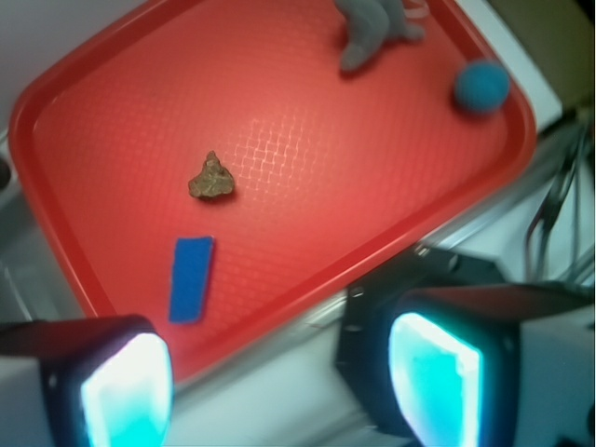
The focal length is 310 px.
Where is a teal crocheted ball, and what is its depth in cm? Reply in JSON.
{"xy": [482, 85], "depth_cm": 23.2}
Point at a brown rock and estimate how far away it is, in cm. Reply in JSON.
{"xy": [213, 180], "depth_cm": 23.7}
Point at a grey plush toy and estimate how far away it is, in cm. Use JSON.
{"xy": [369, 28], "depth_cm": 22.8}
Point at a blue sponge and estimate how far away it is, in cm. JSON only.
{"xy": [191, 278], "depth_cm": 25.2}
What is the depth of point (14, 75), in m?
0.267
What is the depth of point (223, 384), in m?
0.258
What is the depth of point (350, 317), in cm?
24.2
